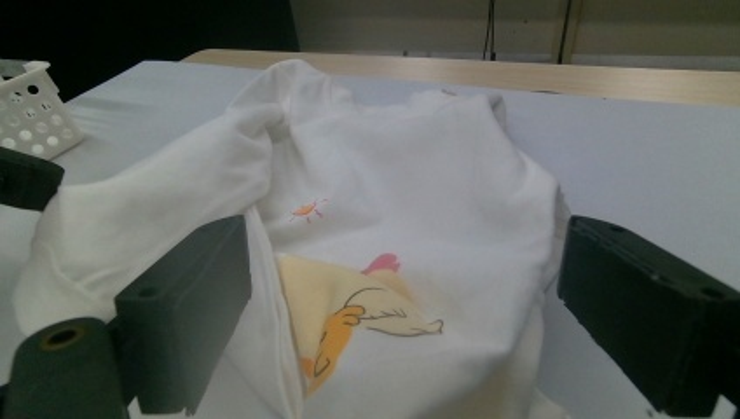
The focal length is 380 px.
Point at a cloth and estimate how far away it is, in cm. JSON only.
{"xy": [391, 196], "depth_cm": 23.0}
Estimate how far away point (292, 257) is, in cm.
18.3
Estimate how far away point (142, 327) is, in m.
0.060
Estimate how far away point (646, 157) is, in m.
0.233
